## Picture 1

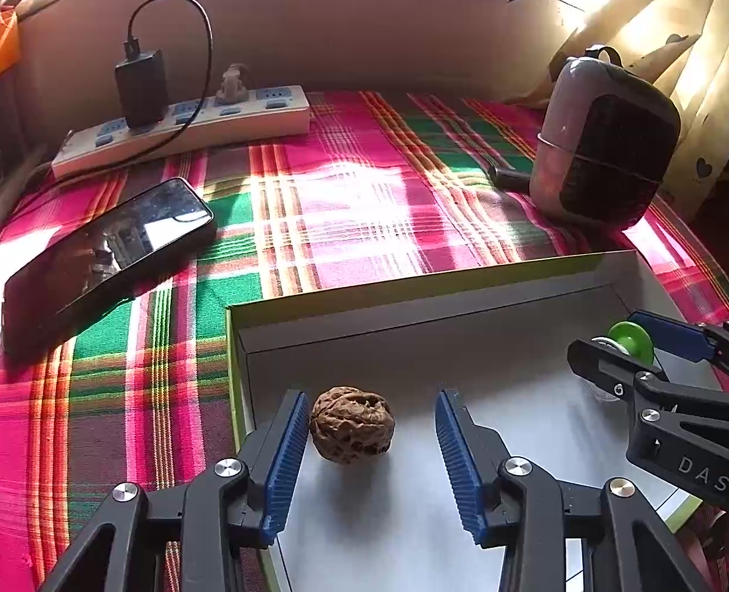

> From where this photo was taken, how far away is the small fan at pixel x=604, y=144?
approximately 190 millimeters
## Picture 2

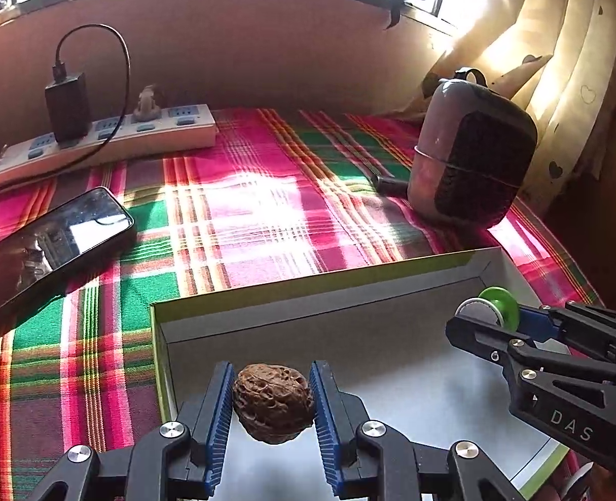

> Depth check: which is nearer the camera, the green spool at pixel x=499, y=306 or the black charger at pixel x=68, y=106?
the green spool
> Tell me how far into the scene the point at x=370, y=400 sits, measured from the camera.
approximately 144 millimeters
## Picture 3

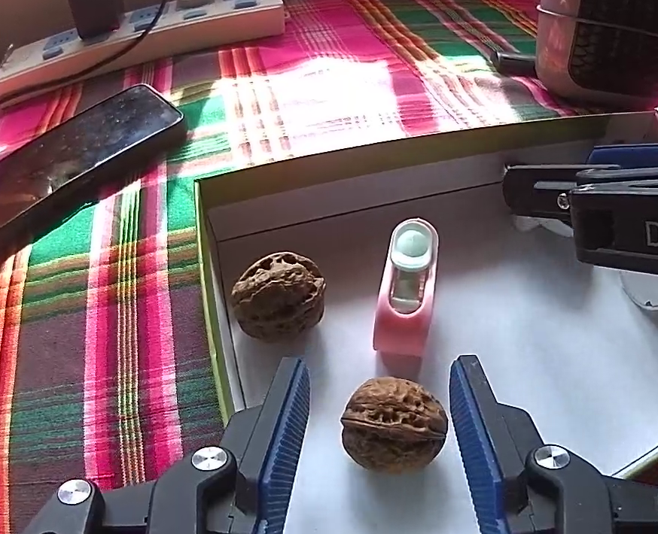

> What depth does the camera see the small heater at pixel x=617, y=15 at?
approximately 209 millimeters
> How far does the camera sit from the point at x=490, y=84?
approximately 277 millimeters
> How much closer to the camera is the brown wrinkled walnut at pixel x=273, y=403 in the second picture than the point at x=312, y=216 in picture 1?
131 millimeters
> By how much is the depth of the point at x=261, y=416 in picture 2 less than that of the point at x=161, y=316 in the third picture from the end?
76 millimeters
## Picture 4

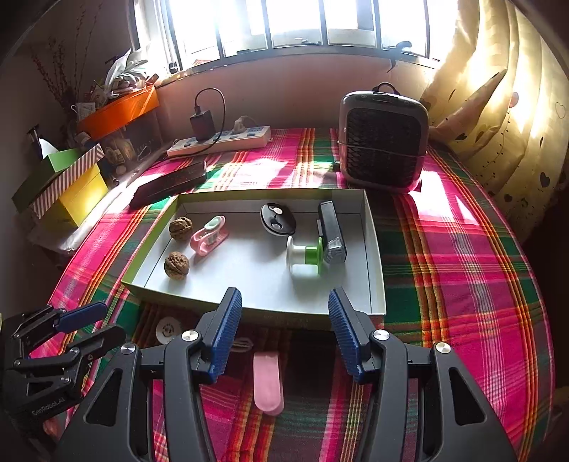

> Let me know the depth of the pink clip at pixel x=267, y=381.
approximately 123 millimeters
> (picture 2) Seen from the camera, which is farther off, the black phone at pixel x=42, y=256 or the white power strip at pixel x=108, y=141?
the white power strip
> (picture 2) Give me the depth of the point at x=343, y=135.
approximately 390 millimeters
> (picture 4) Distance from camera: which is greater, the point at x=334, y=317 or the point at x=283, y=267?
the point at x=283, y=267
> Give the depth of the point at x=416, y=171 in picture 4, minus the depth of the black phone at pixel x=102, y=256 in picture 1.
59 millimeters
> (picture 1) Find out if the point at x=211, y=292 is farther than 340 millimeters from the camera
no
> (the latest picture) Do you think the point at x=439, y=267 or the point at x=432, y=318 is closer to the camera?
the point at x=432, y=318
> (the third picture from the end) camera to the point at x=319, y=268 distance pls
approximately 203 millimeters
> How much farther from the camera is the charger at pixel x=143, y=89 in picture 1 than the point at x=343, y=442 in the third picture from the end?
164 millimeters
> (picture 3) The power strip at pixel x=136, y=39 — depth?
approximately 304 millimeters
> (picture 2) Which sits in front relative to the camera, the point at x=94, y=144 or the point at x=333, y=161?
the point at x=94, y=144
